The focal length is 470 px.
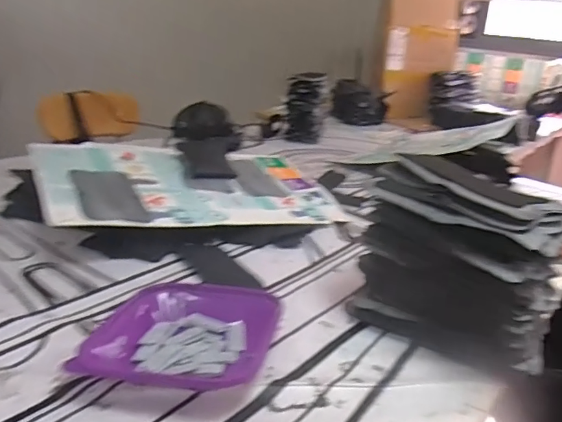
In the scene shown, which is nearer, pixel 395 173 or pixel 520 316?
pixel 520 316

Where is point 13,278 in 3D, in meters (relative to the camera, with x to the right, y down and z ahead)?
(-0.372, 0.095, 0.742)

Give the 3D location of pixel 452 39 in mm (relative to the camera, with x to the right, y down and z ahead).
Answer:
(811, -806, 2115)

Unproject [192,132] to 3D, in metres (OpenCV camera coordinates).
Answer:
(-0.282, -0.261, 1.618)

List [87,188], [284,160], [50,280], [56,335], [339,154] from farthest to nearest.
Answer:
[339,154] > [284,160] > [87,188] > [50,280] > [56,335]

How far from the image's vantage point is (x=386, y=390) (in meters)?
0.51

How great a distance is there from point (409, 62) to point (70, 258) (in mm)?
1661

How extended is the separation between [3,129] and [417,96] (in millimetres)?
1668

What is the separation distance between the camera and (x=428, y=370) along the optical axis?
540 mm

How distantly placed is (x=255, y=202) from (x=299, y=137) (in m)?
0.70

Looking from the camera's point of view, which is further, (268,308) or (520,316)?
(268,308)

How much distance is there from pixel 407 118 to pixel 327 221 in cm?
134.1

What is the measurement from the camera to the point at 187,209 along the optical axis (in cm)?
84.0

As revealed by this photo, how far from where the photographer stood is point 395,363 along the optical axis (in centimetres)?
55.5

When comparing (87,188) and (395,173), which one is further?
(87,188)

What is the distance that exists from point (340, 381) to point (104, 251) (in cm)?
47.9

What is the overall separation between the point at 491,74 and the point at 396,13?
1029mm

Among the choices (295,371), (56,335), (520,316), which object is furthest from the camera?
(56,335)

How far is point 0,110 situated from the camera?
6.201 ft

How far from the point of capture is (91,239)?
2.818 feet

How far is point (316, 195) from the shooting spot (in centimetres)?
104.0

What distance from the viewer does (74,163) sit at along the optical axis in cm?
96.5

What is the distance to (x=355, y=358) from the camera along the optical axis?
55.9 centimetres
